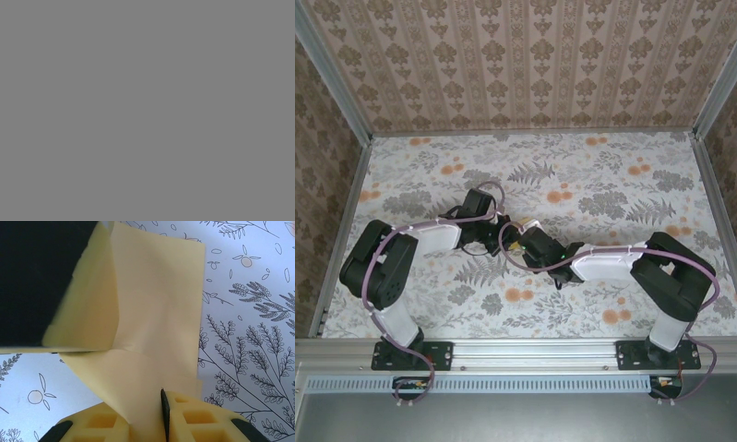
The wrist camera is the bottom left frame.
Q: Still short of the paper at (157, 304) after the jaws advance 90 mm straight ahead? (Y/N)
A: N
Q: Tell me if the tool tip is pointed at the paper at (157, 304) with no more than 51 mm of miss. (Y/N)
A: Y
